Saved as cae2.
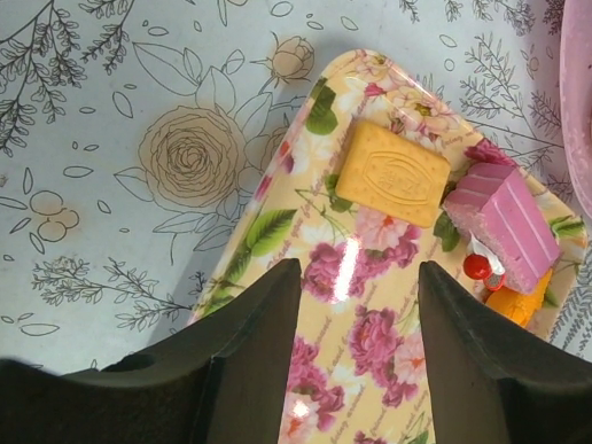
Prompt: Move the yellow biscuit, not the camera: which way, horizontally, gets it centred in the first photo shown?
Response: left

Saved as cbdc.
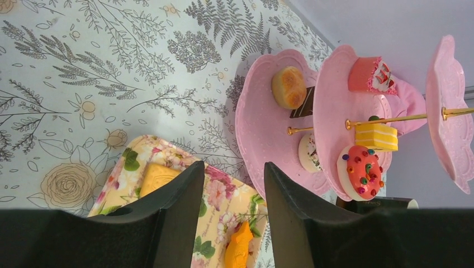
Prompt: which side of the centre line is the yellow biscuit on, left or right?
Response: left

